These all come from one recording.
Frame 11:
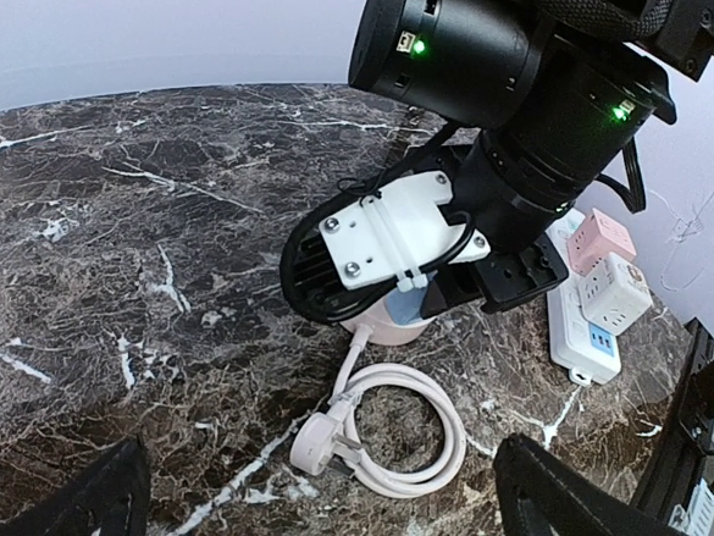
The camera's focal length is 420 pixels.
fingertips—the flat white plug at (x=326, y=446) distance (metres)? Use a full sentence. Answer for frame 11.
From the end effector fingertips to the flat white plug at (x=326, y=446) it is 0.134 m.
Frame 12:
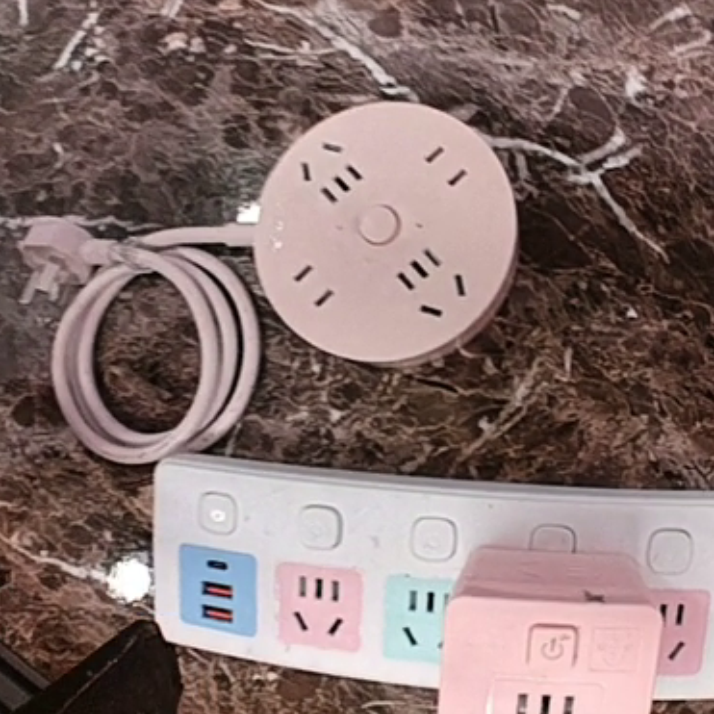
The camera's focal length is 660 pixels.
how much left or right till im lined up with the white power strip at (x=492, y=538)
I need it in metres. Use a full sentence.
Compared with the fingertips, the white power strip at (x=492, y=538) sits off to the side by 0.012 m to the right.
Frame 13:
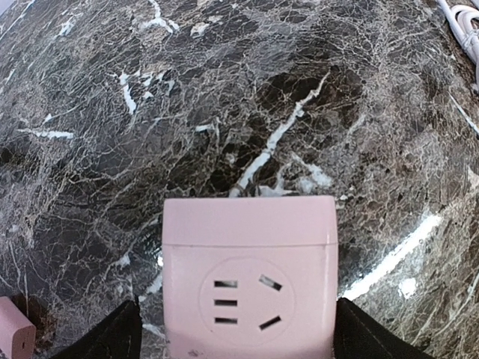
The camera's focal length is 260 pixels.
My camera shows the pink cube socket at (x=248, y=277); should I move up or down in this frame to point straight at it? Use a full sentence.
The gripper, to aim squarely at the pink cube socket at (x=248, y=277), must move in the image up.
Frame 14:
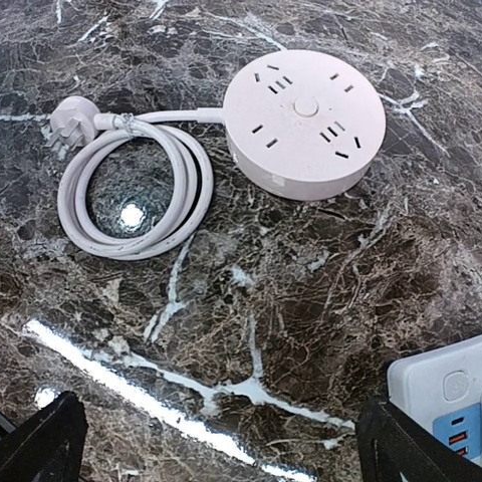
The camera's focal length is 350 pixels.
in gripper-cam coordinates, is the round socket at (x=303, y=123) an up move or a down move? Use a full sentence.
For the fingers to point right at the round socket at (x=303, y=123), the wrist-cam view says move up.
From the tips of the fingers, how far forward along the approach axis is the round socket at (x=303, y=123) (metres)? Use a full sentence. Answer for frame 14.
Only counting the approach direction, the round socket at (x=303, y=123) is forward of the fingertip plane by 0.139 m.
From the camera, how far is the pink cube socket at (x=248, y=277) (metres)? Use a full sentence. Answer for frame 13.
From the lens, the pink cube socket at (x=248, y=277) is about 0.076 m away.
